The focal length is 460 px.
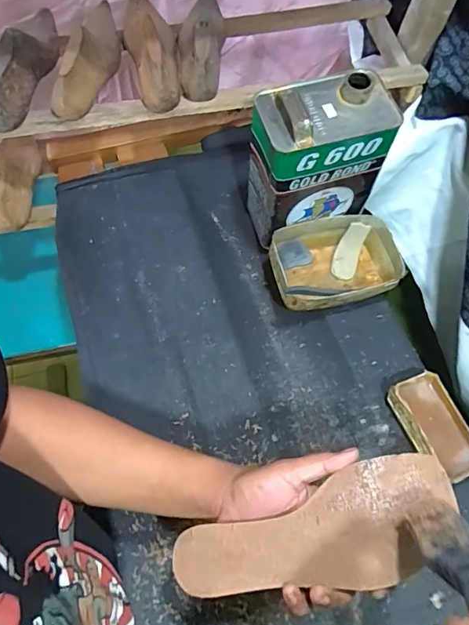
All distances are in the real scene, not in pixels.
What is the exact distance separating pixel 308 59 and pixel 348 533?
0.993 meters

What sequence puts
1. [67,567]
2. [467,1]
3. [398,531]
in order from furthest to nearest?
[467,1] → [398,531] → [67,567]

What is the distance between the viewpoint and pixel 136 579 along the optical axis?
21.79 inches

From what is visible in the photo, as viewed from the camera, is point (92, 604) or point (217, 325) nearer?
point (92, 604)

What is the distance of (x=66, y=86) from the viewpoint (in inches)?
21.91

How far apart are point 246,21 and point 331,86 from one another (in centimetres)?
25.0

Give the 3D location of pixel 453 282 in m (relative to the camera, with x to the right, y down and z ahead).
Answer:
(0.417, -0.064, 0.894)

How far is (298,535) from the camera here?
16.33 inches

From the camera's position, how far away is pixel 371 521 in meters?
0.408

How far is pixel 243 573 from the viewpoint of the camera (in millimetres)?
416

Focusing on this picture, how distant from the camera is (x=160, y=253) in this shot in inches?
28.66

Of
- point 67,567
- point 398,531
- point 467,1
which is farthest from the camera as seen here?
point 467,1

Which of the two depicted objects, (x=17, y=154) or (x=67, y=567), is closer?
(x=67, y=567)

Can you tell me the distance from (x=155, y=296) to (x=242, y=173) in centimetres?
27.0

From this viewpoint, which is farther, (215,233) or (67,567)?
(215,233)

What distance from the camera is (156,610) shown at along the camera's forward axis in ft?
1.788

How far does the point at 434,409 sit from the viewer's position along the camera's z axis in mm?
645

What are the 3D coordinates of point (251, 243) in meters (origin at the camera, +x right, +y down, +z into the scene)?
(0.028, -0.122, 0.776)

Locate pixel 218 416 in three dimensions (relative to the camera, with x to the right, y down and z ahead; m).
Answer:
(-0.022, 0.132, 0.635)

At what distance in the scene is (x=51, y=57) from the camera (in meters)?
0.624

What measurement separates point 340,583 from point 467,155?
0.666 metres

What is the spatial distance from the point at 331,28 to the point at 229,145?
43.8 cm

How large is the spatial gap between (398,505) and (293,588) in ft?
0.355
